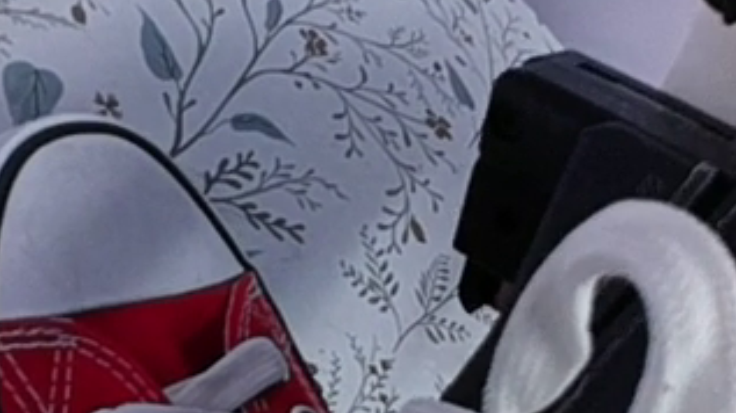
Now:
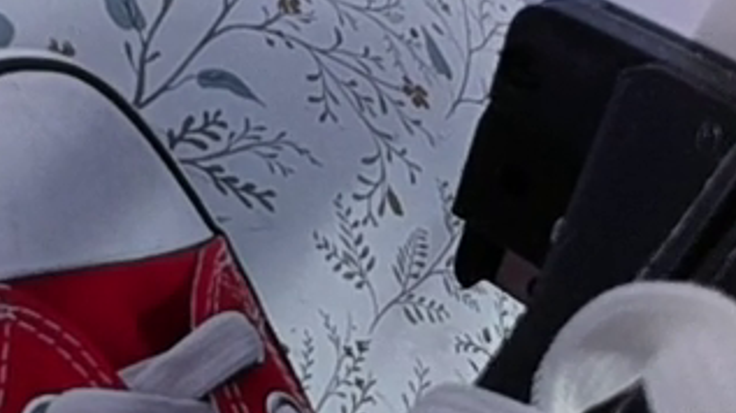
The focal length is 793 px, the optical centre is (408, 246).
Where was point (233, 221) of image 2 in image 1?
[265, 254]
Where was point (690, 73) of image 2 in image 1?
[644, 128]
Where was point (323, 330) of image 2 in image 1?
[350, 351]
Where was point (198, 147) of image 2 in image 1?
[233, 186]
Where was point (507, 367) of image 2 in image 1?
[462, 382]
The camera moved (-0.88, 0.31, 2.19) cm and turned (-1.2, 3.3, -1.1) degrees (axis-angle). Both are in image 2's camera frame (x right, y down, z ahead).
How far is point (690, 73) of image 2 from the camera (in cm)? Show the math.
Match in image 1: (644, 128)
Lens distortion: too large to triangulate
Depth: about 10.3 cm
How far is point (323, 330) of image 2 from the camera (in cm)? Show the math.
Match in image 1: (350, 351)
Lens distortion: small
With the camera's turn undone = (350, 351) rotated by (1.2, -3.3, 1.1) degrees = (302, 333)
Parallax in x = 302 - 323 = -21 px
Pixels from centre = 302 - 408 = -106 px
Depth = (focal length * move right - pixels from centre * move ahead) / parallax = (793 * (-0.88) - (-106) * 2.19) / (-21) = (-697.84 - (-232.14)) / (-21) = -465.7 / (-21) = 22.2 cm
